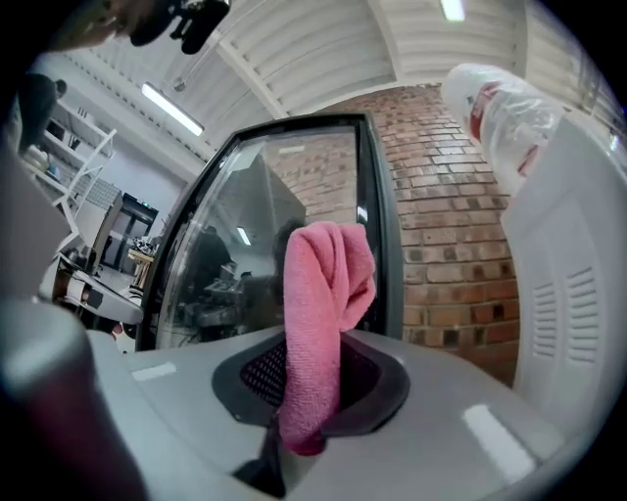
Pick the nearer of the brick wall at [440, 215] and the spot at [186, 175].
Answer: the brick wall at [440, 215]
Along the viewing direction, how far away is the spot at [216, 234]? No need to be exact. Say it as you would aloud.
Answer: two hundred twenty-one millimetres
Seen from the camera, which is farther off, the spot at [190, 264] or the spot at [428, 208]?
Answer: the spot at [428, 208]
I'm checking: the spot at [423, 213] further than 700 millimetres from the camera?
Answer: no
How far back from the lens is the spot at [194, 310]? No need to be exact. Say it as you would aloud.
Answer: one hundred eighty-four millimetres
